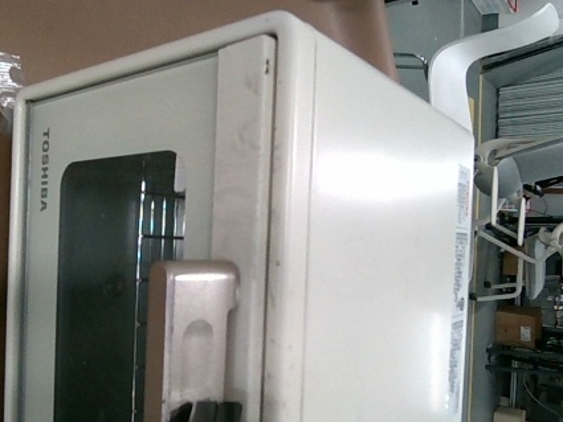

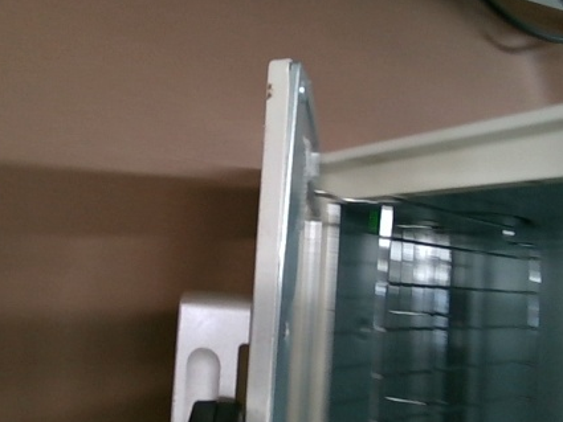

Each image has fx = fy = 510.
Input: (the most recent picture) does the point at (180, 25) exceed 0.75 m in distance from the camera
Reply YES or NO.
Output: NO
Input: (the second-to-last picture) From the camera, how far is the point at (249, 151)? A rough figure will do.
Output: about 0.17 m
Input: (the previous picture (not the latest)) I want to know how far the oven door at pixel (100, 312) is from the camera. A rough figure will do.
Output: about 0.22 m
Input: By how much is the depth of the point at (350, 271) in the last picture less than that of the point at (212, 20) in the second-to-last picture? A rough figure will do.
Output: 0.14 m
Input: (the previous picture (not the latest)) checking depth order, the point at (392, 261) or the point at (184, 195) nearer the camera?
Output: the point at (184, 195)
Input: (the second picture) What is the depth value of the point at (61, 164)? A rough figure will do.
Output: about 0.25 m
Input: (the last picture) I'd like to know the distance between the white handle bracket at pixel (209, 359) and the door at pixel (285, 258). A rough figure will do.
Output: about 0.05 m
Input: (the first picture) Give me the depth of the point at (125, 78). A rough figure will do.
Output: about 0.22 m
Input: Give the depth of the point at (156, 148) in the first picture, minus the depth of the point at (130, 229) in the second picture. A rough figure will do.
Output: -0.07 m
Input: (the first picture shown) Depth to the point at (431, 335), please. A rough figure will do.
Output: about 0.27 m
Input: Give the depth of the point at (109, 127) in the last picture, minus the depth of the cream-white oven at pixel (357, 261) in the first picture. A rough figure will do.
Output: 0.08 m
